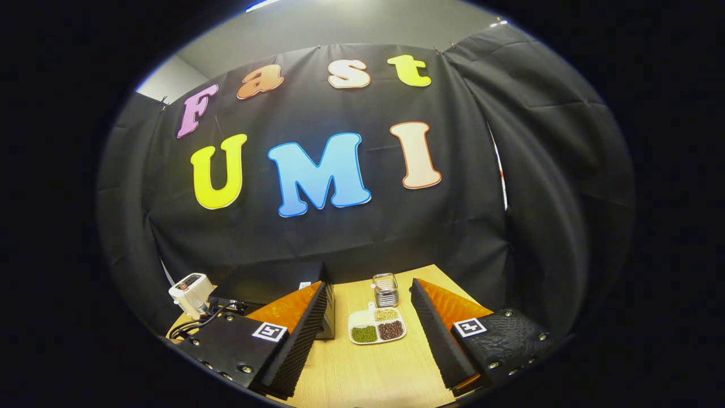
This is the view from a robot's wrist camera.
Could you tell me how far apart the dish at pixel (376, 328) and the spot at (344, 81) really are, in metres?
roughly 1.016 metres

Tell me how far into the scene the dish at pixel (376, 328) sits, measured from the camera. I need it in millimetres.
roughly 405 millimetres

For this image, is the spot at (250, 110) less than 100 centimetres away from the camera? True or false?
true

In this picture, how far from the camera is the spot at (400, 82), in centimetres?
roughly 61.6 centimetres

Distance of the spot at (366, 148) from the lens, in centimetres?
roughly 62.9 centimetres

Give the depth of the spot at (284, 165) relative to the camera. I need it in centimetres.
roughly 59.1 centimetres

